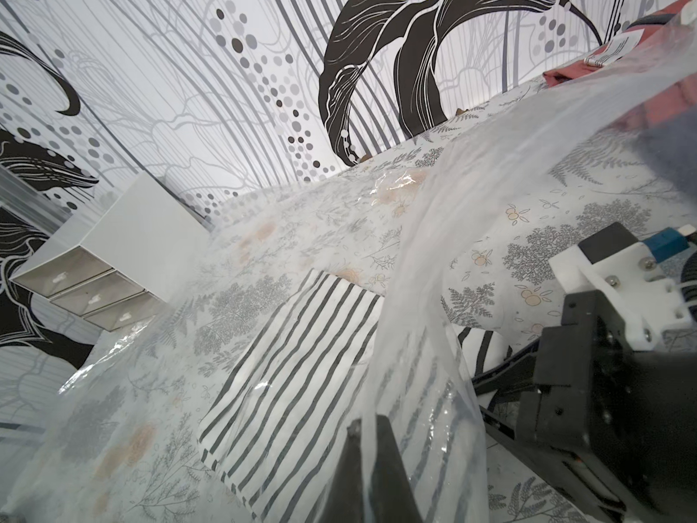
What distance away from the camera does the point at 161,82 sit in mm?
462

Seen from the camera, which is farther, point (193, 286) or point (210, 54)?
point (193, 286)

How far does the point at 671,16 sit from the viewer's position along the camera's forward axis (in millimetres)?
321

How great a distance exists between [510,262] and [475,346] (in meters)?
0.093

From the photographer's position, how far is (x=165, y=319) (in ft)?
1.560

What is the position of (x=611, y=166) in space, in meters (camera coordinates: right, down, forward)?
(0.262, -0.089, 0.277)

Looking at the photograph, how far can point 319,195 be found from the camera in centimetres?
49.9

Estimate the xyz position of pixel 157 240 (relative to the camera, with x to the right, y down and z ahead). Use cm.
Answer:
(-30.1, -3.1, 48.9)

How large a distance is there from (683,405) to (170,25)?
59.2 cm

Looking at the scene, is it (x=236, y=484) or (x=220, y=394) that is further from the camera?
(x=220, y=394)

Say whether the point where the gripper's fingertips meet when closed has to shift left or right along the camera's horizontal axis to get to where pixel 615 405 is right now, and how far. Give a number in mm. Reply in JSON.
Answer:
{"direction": "right", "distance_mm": 96}

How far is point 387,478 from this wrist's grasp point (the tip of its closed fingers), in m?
0.028

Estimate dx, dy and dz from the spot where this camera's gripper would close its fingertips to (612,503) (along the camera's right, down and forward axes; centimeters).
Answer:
(9.6, 3.6, 1.2)

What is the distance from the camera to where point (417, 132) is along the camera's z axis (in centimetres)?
51.1

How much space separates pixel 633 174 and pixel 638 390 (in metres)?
0.251

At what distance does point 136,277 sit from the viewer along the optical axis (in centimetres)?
44.5

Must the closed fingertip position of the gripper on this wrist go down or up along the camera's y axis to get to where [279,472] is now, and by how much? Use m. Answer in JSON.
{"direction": "down", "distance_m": 0.115}

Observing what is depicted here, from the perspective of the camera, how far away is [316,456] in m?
0.241

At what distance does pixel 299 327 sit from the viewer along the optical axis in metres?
0.334

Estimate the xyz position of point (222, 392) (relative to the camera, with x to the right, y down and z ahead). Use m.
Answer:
(-0.138, 0.135, 0.334)

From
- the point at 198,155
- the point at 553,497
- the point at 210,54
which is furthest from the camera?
the point at 198,155

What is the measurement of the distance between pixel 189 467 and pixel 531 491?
0.299 meters

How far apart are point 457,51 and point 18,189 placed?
76.3 centimetres

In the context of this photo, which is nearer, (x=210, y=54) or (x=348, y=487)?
(x=348, y=487)

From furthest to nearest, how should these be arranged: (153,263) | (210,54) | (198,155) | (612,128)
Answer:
(198,155)
(153,263)
(210,54)
(612,128)

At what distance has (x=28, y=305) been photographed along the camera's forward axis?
530 millimetres

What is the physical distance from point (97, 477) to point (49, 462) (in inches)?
4.65
